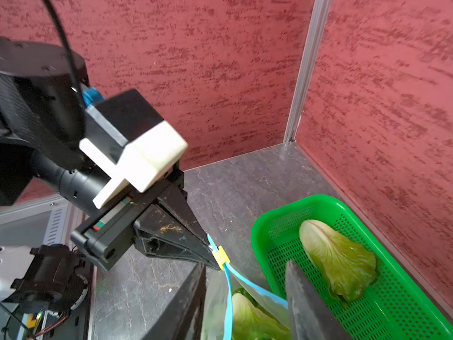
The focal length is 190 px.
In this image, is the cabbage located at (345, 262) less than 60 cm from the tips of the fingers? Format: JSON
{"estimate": true}
